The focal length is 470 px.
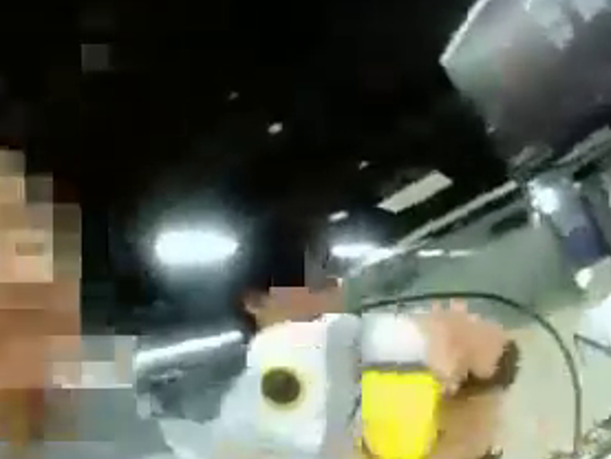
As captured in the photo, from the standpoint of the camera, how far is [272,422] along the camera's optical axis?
242 mm

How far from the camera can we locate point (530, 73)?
75.3cm

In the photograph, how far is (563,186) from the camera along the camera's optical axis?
3819 mm

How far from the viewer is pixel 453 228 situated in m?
4.444

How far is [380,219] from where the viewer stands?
4592mm

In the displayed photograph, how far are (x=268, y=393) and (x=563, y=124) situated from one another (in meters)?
0.730

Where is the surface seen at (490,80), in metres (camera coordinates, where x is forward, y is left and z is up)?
(0.864, -0.367, 0.309)

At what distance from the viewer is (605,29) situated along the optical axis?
563mm

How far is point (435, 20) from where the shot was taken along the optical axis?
8.508 feet

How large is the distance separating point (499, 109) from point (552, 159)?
0.159 m

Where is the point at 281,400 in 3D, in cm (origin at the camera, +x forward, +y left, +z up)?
(24.5, 1.6, -9.3)

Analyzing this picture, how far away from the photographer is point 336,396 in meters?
0.243

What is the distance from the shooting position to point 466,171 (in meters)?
4.263

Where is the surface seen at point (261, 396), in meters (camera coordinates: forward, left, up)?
(0.249, 0.027, -0.092)
